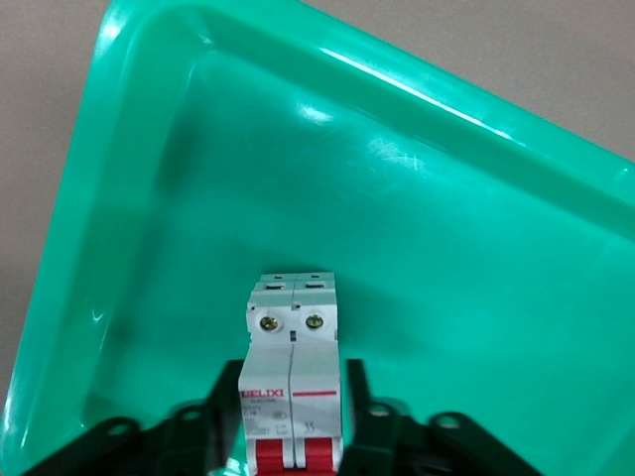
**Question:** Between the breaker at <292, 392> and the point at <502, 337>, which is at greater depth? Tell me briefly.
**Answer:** The farther one is the point at <502, 337>.

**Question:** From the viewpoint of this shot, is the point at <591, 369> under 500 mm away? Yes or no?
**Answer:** Yes.

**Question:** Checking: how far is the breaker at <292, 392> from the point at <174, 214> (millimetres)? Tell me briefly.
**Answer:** Around 102 mm, point to point.

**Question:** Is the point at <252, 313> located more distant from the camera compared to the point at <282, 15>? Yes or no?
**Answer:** Yes.

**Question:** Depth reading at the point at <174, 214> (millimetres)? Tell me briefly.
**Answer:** Maybe 185 mm.

